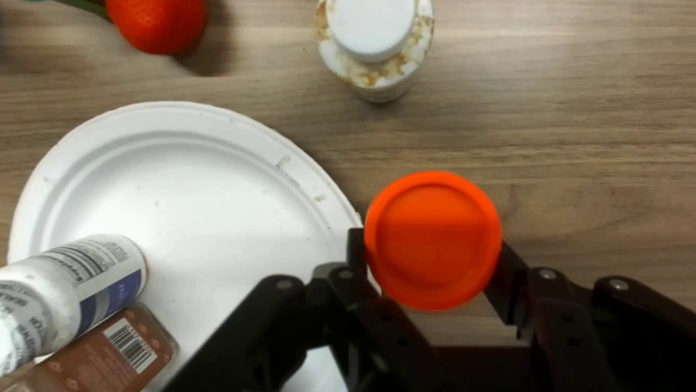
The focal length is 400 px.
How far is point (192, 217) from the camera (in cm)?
23.4
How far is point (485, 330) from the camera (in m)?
0.23
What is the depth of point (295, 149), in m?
0.20
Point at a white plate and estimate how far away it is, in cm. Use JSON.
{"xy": [228, 202], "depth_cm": 22.9}
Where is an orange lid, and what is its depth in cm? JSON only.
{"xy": [433, 240], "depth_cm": 15.0}
